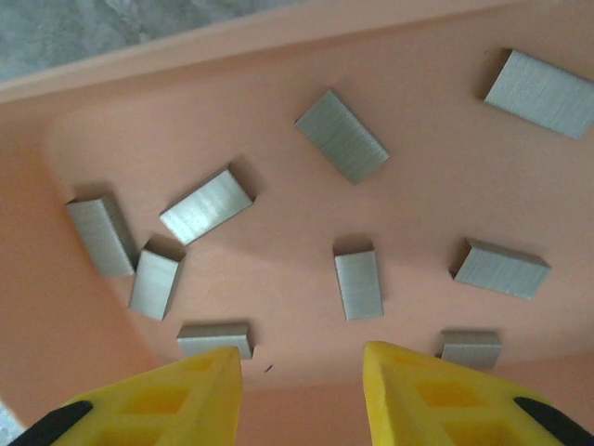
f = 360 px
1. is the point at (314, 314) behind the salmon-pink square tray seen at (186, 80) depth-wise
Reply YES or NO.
YES
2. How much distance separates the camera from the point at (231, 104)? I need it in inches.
3.8 inches
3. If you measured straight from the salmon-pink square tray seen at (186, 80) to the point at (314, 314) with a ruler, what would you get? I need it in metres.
0.084 metres
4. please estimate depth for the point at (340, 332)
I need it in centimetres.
13.0 centimetres
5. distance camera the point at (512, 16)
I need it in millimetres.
82 millimetres
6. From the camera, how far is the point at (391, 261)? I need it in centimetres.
11.5 centimetres
